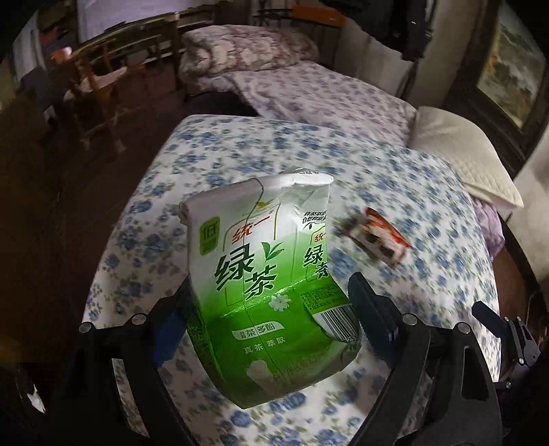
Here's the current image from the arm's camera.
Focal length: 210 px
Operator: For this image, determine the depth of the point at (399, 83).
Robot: 87.7 centimetres
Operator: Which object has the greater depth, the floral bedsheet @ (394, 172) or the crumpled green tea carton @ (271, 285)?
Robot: The floral bedsheet
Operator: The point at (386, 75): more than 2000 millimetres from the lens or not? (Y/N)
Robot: N
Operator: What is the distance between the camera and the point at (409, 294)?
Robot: 15.9 centimetres
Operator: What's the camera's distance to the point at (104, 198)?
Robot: 79.4 centimetres
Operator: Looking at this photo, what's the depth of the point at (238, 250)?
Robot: 8.6 centimetres
